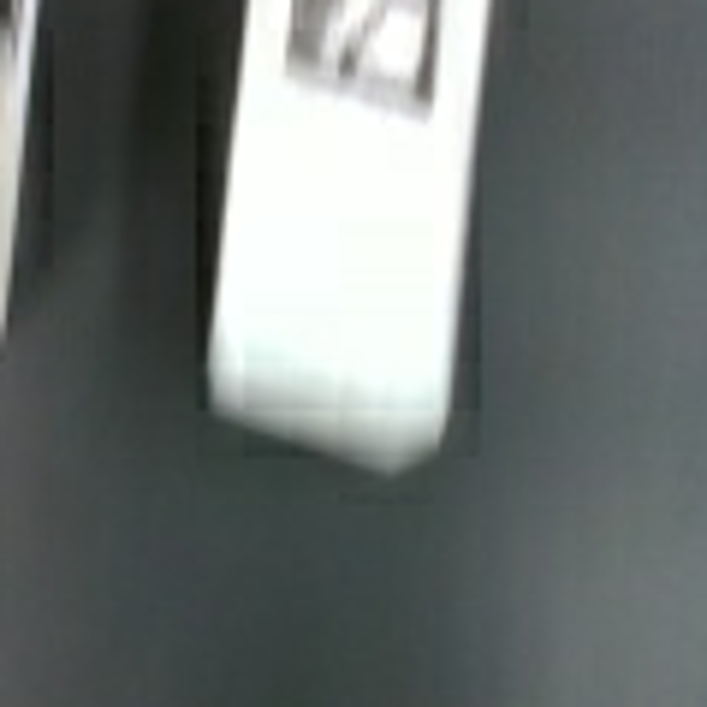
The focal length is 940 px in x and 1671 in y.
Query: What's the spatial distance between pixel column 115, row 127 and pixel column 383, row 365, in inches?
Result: 2.2 in
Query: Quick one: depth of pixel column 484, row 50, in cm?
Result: 16.1 cm
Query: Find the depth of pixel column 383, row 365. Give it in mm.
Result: 118 mm
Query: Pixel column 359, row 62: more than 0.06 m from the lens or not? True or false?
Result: True
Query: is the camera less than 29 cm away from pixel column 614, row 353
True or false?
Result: True
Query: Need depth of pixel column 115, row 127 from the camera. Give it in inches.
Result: 5.9 in
